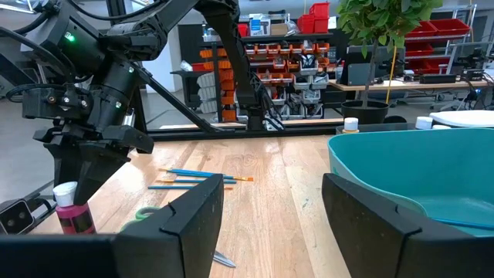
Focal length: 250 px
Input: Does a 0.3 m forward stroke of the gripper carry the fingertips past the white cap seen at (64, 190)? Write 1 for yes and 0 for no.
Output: 1
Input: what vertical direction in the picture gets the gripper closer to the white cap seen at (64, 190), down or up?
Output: down
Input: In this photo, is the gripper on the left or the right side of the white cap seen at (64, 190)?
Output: right
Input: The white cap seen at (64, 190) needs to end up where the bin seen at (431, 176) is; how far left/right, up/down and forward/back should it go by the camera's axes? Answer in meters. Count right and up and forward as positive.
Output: (0.50, 0.01, 0.08)
